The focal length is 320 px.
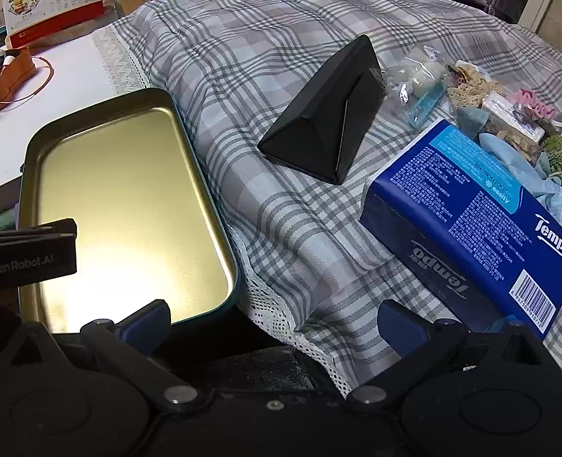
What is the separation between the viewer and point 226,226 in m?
0.29

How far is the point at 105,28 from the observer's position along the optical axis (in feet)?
1.66

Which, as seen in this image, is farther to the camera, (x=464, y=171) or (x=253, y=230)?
(x=253, y=230)

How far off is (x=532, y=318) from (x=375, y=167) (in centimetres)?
16.9

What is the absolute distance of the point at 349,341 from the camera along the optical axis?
7.83 inches

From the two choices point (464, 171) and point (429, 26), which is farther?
point (429, 26)

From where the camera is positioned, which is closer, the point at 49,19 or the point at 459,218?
the point at 459,218

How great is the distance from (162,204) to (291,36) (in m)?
0.26

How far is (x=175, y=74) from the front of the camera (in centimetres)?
36.3

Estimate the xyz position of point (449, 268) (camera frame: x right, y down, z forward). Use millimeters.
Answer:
(102, 24, 174)

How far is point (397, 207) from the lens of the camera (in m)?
0.18

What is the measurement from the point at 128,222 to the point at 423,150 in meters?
0.27

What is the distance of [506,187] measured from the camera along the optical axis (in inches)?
7.01

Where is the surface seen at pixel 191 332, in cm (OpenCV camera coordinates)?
(-7.2, 8.4, 24.5)

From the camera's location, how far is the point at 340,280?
19.9 cm

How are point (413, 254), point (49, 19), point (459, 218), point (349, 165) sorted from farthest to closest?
point (49, 19), point (349, 165), point (413, 254), point (459, 218)

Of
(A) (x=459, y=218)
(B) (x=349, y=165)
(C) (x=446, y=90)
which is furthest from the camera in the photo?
(C) (x=446, y=90)

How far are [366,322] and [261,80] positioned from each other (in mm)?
256

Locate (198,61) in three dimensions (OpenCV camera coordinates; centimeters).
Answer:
(-10.2, -20.6, 35.2)

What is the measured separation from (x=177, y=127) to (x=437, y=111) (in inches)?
11.78

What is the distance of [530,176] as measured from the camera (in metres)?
0.20

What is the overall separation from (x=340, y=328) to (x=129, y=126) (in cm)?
33.9

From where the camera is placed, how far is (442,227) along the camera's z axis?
17.1 centimetres
